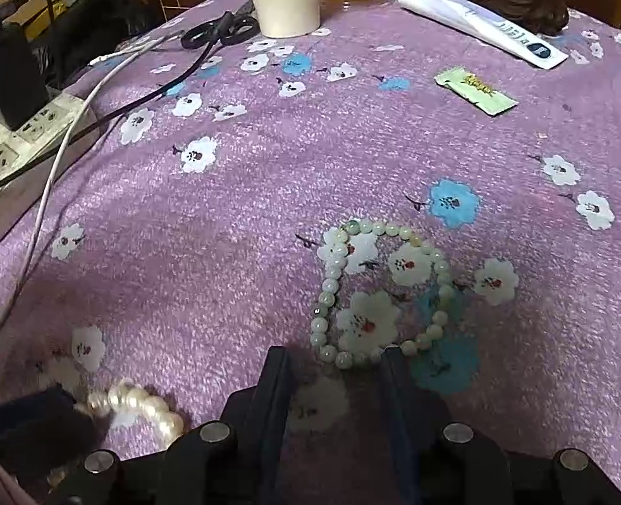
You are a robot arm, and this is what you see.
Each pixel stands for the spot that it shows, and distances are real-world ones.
The direct distance between pixel (150,0) and pixel (517,364) works out to 1231 millimetres.
For pixel (417,114) versus pixel (282,191), closer to the camera is pixel (282,191).
The distance from the camera to pixel (166,66) is 279 millimetres.
